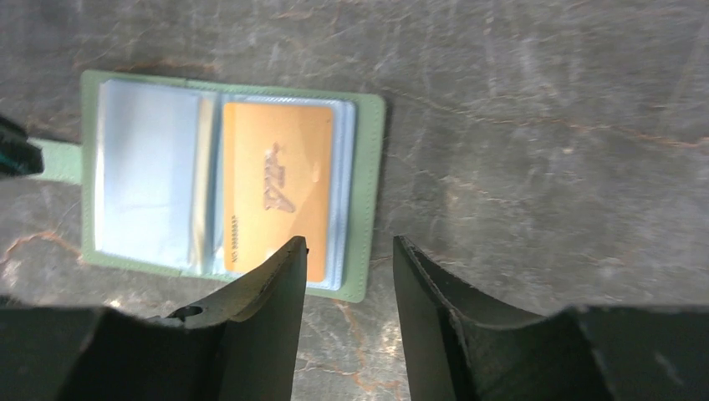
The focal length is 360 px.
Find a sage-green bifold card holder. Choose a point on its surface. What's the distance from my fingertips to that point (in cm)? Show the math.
Where the fingertips would meet: at (349, 243), depth ≈ 14.9 cm
Sage-green bifold card holder: at (151, 175), depth ≈ 18.6 cm
Ahead = object depth - fingertip depth = 18.6 - 14.9 = 3.7 cm
Right of the fingertips ≈ -10.3 cm
Down from the fingertips ≈ -3.1 cm
Distance = √(ahead² + right² + down²) = √(3.7² + (-10.3)² + (-3.1)²) = 11.4 cm
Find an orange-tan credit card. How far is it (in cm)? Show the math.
Position in the image: (277, 134)
Edges: (224, 190), (327, 194)
Span in the image = √((327 - 224)² + (194 - 190)²) = 103 px
Physical span ≈ 5.2 cm
Distance = focal length · physical span / span in the image = 360 · 5.2 / 103 = 18.2 cm
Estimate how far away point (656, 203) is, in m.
0.164
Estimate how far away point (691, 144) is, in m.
0.159
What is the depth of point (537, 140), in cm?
16.7
